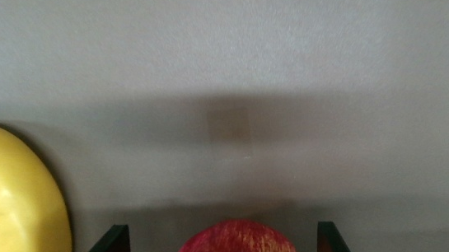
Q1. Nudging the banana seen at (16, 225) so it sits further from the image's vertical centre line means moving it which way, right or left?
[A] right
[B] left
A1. [B] left

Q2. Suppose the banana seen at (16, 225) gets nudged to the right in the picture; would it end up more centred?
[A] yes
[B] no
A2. [A] yes

